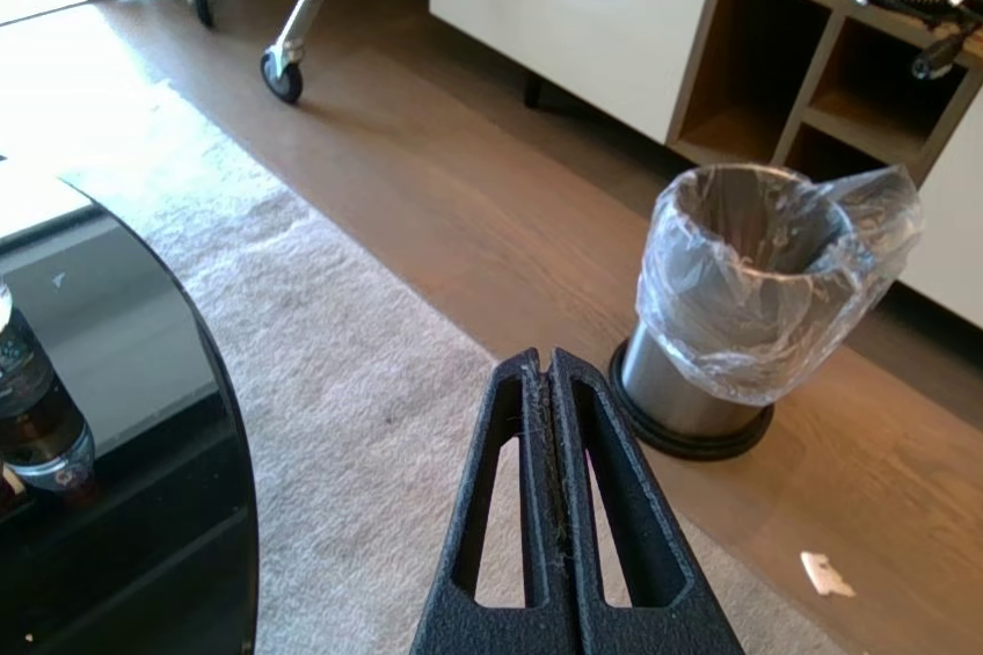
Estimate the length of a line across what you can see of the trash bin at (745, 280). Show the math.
True size ≈ 23.8 cm
Edges: (656, 205), (830, 352)
Size in the image = √((830 - 656)² + (352 - 205)²) = 228 px
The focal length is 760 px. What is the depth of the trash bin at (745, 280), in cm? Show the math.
Distance from the camera = focal length × true size / size in the image = 760 × 23.8 / 228 = 79.3 cm
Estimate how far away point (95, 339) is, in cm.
46.3
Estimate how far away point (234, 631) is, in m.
0.354
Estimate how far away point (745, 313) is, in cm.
76.9
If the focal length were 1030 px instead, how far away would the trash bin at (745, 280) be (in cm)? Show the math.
Distance from the camera = focal length × true size / size in the image = 1030 × 23.8 / 228 = 107.5 cm
